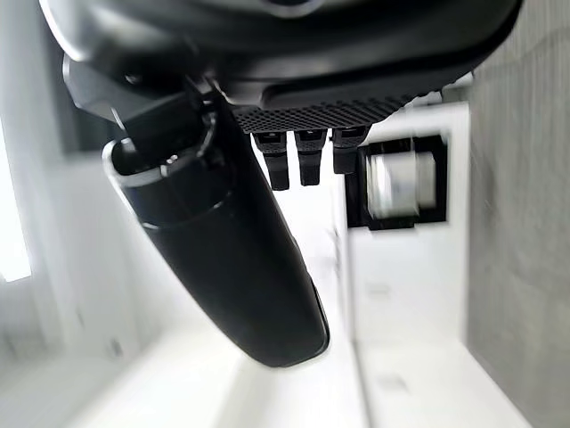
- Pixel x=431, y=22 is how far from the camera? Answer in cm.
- 4.3 centimetres.
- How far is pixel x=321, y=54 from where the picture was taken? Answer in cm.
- 4.6 centimetres.
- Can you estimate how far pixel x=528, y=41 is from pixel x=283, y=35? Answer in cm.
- 148.8 centimetres.
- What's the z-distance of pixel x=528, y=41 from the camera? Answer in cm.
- 100.2 centimetres.
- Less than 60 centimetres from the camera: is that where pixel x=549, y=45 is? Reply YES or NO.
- NO.
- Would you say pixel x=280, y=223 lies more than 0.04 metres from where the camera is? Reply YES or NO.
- YES.
